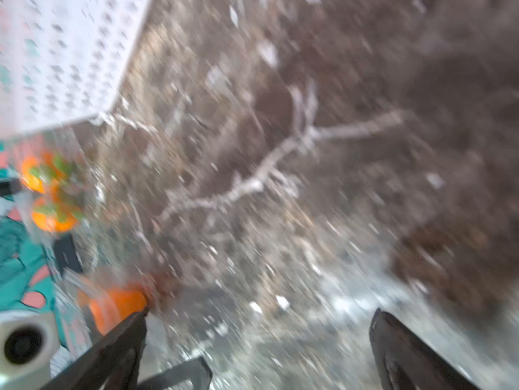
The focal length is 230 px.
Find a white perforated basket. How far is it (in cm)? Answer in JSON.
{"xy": [40, 45], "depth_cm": 14.6}
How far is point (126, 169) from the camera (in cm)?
27.2
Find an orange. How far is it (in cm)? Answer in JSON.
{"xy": [53, 216], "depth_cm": 33.9}
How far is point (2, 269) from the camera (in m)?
0.542
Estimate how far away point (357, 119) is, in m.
0.108
